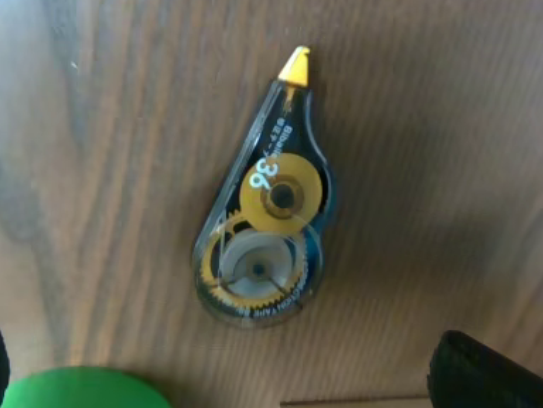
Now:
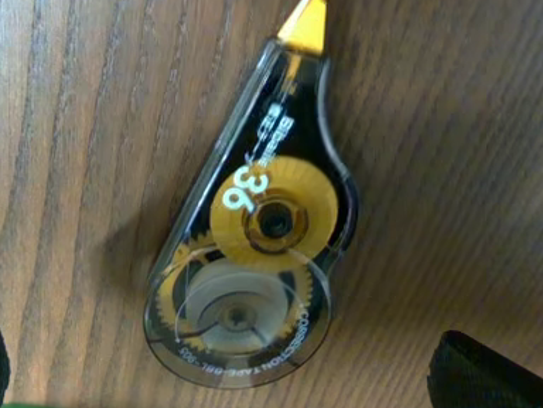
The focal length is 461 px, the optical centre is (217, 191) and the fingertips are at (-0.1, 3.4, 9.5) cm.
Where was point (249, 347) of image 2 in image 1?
[267, 293]
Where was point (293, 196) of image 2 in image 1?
[293, 179]
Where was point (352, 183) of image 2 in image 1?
[330, 171]
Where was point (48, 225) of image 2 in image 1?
[122, 213]
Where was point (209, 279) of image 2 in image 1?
[240, 239]
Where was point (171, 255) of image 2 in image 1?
[212, 226]
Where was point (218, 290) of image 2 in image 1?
[246, 246]
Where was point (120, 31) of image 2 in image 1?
[179, 78]
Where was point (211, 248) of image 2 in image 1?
[240, 219]
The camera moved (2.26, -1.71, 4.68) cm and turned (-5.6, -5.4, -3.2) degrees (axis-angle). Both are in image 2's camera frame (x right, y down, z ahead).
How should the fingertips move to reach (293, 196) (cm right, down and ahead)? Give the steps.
In image 1: (293, 179)
Lens distortion: small
Without the rotation = (293, 179) rotated by (5.6, 5.4, 3.2) degrees = (341, 139)
Shift in y = 139 - 196 = -57 px
Pixels from centre = 139 - 191 = -52 px
Depth = (focal length * move down - pixels from centre * move ahead) / shift = (461 * (-1.71) - (-52) * 4.68) / (-57) = (-788.31 - (-243.36)) / (-57) = -544.95 / (-57) = 9.6 cm
Right of the camera = (x - centre x) * depth / focal length = (293 - 217) * 9.6 / 461 = 1.6 cm
Down from the camera = (y - centre y) * depth / focal length = (196 - 191) * 9.6 / 461 = 0.1 cm
Offset = (right, down, depth) - fingertips = (1.6, 0.1, 9.6) - (-0.1, 3.4, 9.5) = (1.7, -3.3, 0.1) cm
Between the fingers? no
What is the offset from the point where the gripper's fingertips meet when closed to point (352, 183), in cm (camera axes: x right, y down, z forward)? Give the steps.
In image 1: (330, 171)
Lens distortion: small
Without the rotation = (330, 171) rotated by (5.6, 5.4, 3.2) degrees = (381, 132)
Shift in y = 132 - 183 = -51 px
Pixels from centre = 132 - 191 = -59 px
Depth = (focal length * move down - pixels from centre * move ahead) / shift = (461 * (-1.71) - (-59) * 4.68) / (-51) = (-788.31 - (-276.12)) / (-51) = -512.19 / (-51) = 10.0 cm
Right of the camera = (x - centre x) * depth / focal length = (352 - 217) * 10.0 / 461 = 2.9 cm
Down from the camera = (y - centre y) * depth / focal length = (183 - 191) * 10.0 / 461 = -0.2 cm
Offset = (right, down, depth) - fingertips = (2.9, -0.2, 10.0) - (-0.1, 3.4, 9.5) = (3.0, -3.6, 0.5) cm
Between the fingers? no
